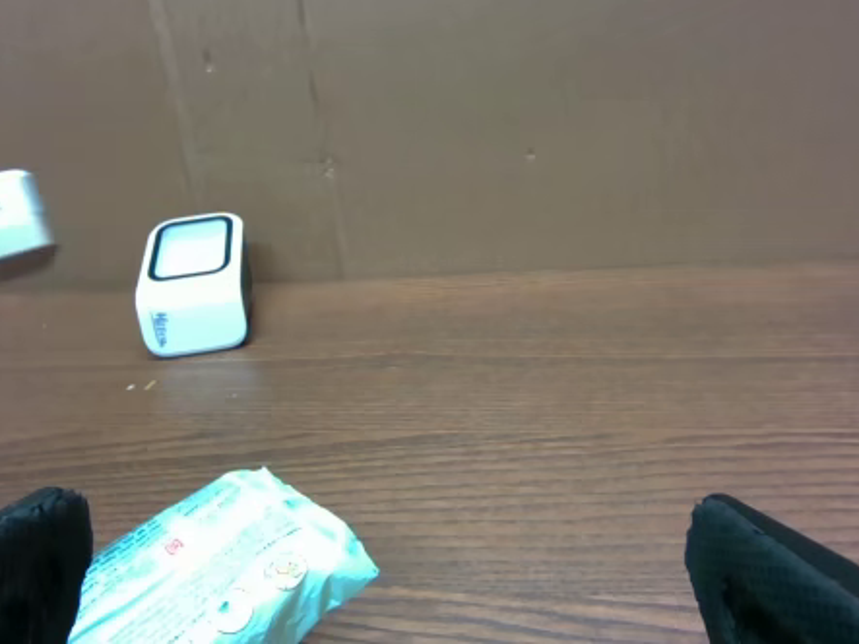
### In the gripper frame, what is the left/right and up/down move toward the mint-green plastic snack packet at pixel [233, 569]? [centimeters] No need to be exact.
5 cm left, 8 cm down

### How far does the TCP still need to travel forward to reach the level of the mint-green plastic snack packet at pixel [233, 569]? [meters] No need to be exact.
Roughly 0.07 m

